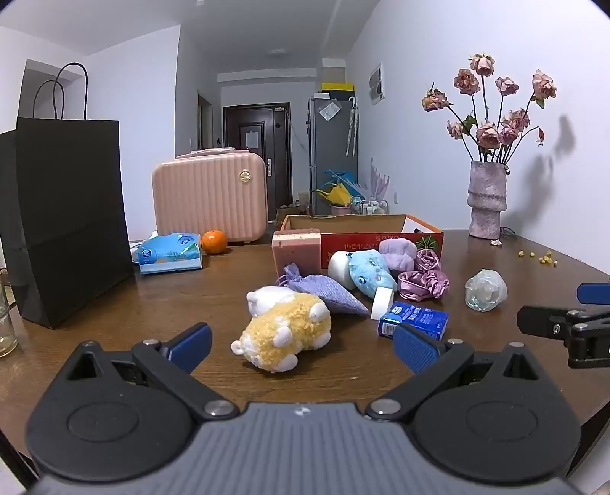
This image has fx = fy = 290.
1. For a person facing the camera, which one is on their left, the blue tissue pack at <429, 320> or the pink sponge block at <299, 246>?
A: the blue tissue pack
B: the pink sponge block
A
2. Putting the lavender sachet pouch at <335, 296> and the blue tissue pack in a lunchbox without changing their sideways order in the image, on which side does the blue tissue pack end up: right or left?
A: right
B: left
A
